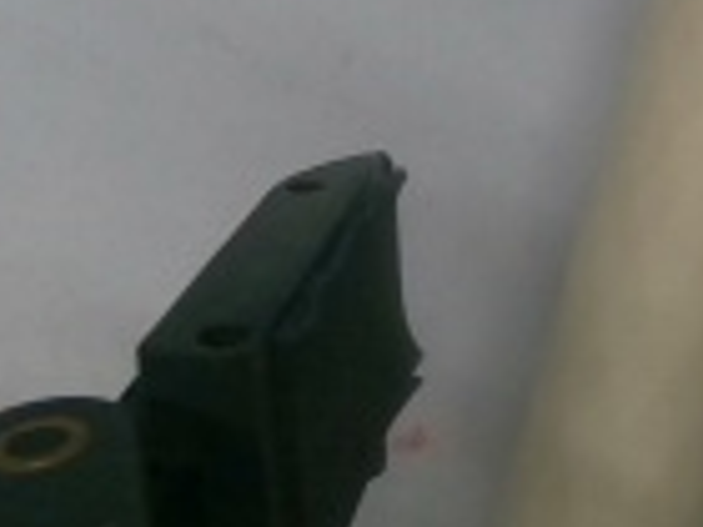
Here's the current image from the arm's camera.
Say the depth of the brush handle at (x=695, y=278). A rough figure will do. Answer: ~0.10m
Say the depth of the surface at (x=258, y=27). A rough figure will do. Answer: ~0.13m
Say the depth of the surface at (x=605, y=343). A rough figure will do. Answer: ~0.10m
Say the depth of the surface at (x=203, y=519). A rough figure will do. Answer: ~0.07m
